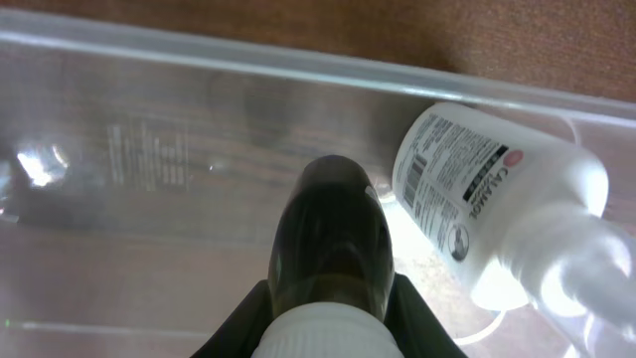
[request] What's the range from the camera to pixel (408, 87)?
[reply] Pixel (408, 87) lies at roughly 7.1 inches from the camera.
[request] What's the range from the camera to pixel (167, 169)?
[reply] Pixel (167, 169) lies at roughly 7.5 inches from the camera.
[request] What's the range from the camera to pixel (259, 330)?
[reply] Pixel (259, 330) lies at roughly 2.9 inches from the camera.
[request] What's the range from the camera to pixel (431, 270)?
[reply] Pixel (431, 270) lies at roughly 9.2 inches from the camera.
